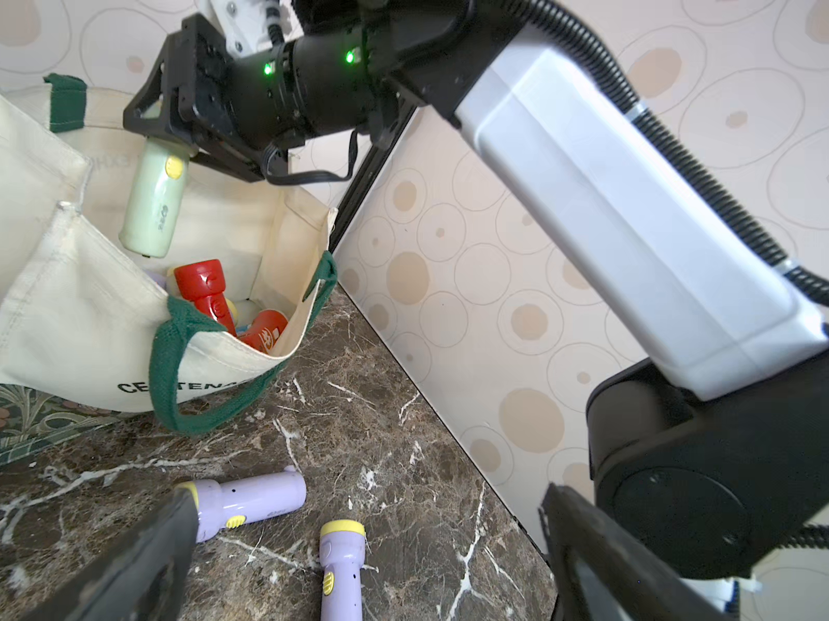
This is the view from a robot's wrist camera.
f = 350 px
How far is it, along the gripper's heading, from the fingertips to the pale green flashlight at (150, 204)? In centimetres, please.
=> Approximately 18.4 centimetres.
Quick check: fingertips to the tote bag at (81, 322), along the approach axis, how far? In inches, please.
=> Something like 4.9 inches.
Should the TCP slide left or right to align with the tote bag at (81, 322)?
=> Hmm, left.
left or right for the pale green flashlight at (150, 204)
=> Left, no doubt.
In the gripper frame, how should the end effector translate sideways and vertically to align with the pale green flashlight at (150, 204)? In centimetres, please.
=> Shift 15.1 centimetres to the left and 4.0 centimetres up.
